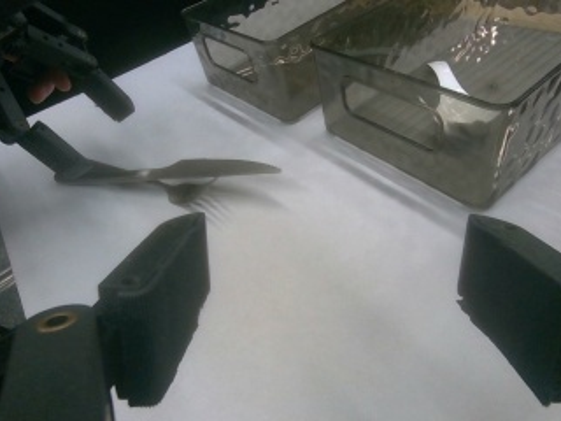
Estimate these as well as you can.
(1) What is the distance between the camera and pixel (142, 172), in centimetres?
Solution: 31.7 cm
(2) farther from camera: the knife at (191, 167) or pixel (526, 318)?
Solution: the knife at (191, 167)
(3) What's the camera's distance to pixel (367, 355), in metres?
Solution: 0.188 m
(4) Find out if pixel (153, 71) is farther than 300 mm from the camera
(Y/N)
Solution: Y
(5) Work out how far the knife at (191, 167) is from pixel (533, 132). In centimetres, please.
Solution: 23.2 cm
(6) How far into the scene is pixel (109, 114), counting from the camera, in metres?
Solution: 0.329 m
